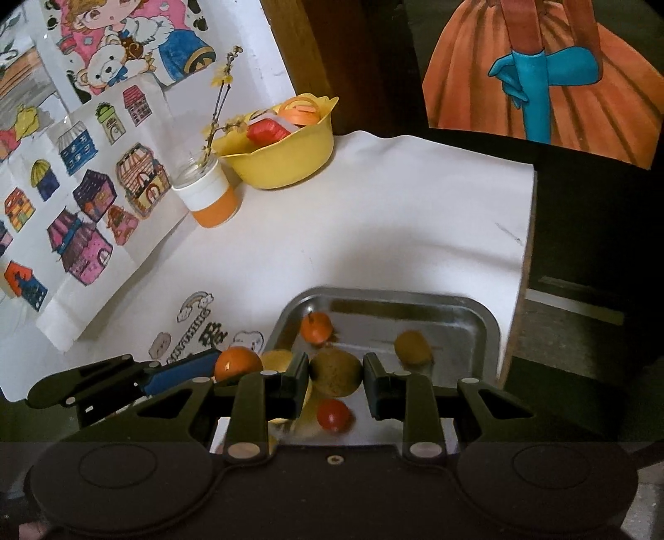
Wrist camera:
For the yellow bowl at (286, 160) to reach the location of the red cherry tomato at (333, 416), what distances along the camera's left/right, up/down and forward/back are needed?
Answer:
right by 6.8 cm, then down by 28.0 cm, then back by 19.4 cm
Depth check: is the small orange fruit at (316, 327) closer to or farther from the camera than the brownish-green kiwi is? Answer closer or farther.
Answer:
farther
To get to the red cherry tomato at (333, 416), what vertical direction in the photo does the small orange fruit at (316, 327) need to move in?
Answer:
down
Considering only the image's vertical axis, to reach the yellow bowl at (286, 160), which way does the brownish-green kiwi need to move?
Answer:
up
